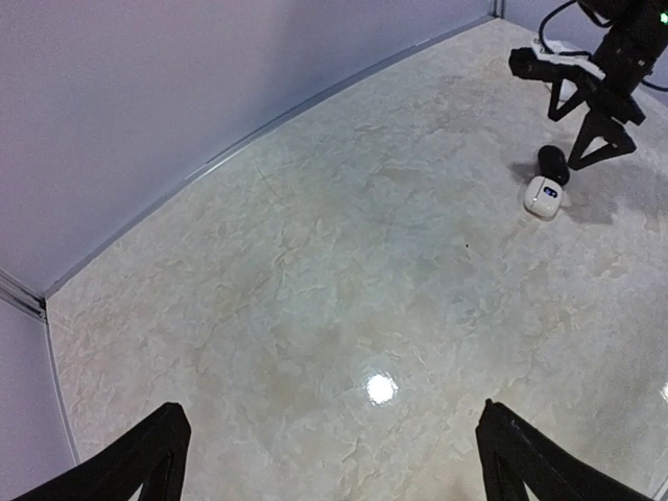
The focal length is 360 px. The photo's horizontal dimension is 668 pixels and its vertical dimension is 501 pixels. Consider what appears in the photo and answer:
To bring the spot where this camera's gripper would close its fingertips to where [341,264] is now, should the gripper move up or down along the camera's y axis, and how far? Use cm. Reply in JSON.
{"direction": "up", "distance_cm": 3.2}

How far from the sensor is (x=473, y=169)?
17.00 inches

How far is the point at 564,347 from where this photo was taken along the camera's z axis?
0.295 m

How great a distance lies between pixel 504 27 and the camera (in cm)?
62.8

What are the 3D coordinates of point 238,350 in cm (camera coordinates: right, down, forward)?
(-10.0, 11.3, 36.5)

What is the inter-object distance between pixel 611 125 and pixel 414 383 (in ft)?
1.019

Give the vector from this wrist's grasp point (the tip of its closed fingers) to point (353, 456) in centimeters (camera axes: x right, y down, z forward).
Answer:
(2.0, 14.1, 19.5)

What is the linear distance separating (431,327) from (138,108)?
1.539 feet

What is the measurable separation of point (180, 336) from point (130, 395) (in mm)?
100

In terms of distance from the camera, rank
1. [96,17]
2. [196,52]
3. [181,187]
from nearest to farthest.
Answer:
[96,17] < [196,52] < [181,187]

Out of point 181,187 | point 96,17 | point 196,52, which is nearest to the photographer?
point 96,17

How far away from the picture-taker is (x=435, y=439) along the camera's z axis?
281mm

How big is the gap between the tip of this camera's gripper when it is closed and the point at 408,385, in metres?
0.246

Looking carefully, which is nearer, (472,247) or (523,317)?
(523,317)

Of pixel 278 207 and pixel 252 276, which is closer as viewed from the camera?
pixel 252 276

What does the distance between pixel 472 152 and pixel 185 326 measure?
431 millimetres

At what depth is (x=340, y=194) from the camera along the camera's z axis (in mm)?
450

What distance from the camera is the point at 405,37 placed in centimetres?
61.5

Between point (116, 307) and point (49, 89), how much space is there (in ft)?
1.015

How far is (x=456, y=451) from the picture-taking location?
271 mm

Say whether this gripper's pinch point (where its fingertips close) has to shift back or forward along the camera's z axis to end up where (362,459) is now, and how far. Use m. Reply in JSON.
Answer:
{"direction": "forward", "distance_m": 0.192}

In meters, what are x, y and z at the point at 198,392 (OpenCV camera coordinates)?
(-0.144, 0.160, 0.346)

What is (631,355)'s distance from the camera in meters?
0.269

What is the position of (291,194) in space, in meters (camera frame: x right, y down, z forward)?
(-0.052, -0.068, 0.466)

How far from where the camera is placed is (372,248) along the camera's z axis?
399 mm

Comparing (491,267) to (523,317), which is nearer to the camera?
(523,317)

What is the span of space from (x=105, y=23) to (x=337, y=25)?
0.367 metres
